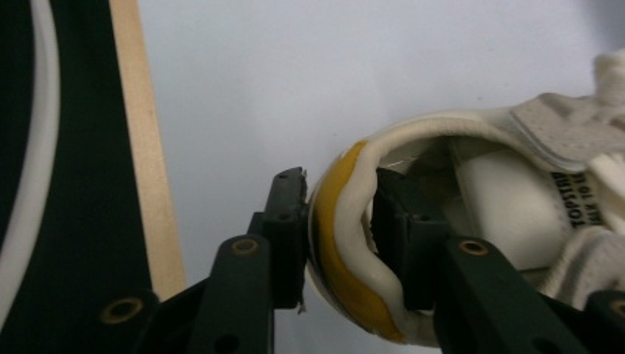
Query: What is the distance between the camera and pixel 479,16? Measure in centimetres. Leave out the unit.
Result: 14.9
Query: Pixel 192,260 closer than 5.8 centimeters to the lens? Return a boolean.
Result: False
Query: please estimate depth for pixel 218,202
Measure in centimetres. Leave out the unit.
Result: 14.3
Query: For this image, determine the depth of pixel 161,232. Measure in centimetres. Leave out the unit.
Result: 14.3
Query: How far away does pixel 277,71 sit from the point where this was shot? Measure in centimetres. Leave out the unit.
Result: 15.1
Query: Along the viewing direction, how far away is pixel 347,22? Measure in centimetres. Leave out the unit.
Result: 15.3
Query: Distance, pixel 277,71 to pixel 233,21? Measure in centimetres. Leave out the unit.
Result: 3.5
